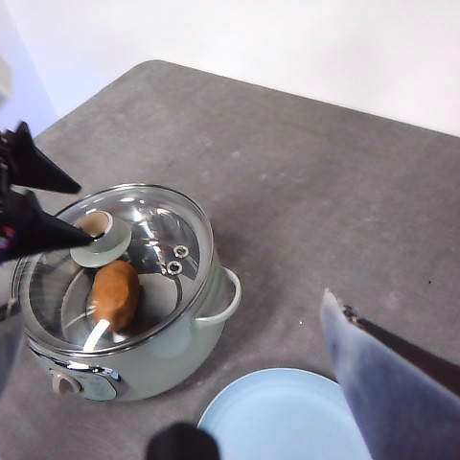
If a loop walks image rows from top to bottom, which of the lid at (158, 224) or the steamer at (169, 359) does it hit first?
The lid
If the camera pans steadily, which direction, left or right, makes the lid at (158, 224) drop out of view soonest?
Right
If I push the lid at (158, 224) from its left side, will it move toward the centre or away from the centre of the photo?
Toward the centre
